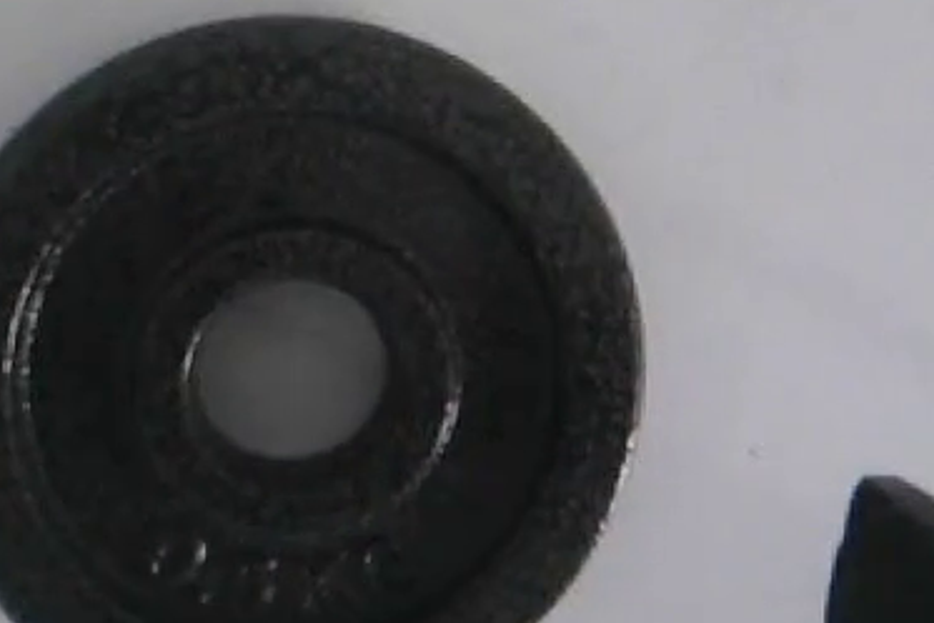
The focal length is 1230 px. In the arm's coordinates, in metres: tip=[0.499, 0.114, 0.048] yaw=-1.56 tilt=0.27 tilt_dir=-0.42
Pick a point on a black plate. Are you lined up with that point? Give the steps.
Black plate: pixel (281, 374)
Spot straight below the gripper: (333, 445)
Error right in the image ≈ -0.007 m
Error up in the image ≈ 0.008 m
Image right, in the arm's axes = (cos(yaw), sin(yaw)) = (cos(-1.56), sin(-1.56)) = (0.011, -1.000)
Image up, in the arm's axes = (-sin(yaw), cos(yaw)) = (1.000, 0.011)
Move = error right × image right + error up × image up = -0.007 × (0.011, -1.000) + 0.008 × (1.000, 0.011) = (0.008, 0.007) m
Goal = tip + move = (0.499, 0.114) + (0.008, 0.007) = (0.507, 0.121) m
Distance to move = √(0.008² + 0.007²) = 0.011 m
Lined up (within 0.02 m)? 0.011 < 0.02, so yes
